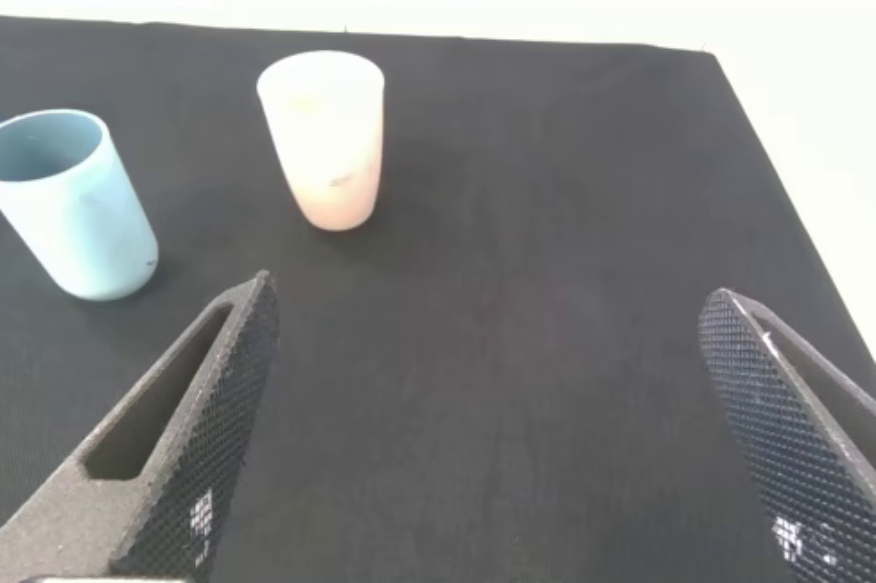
the mint-teal cup near [69, 203] physical width ... 7.1 centimeters
the mint-teal cup near [69, 203]–the cream-beige cup near [324, 133] distance ... 14.7 centimeters
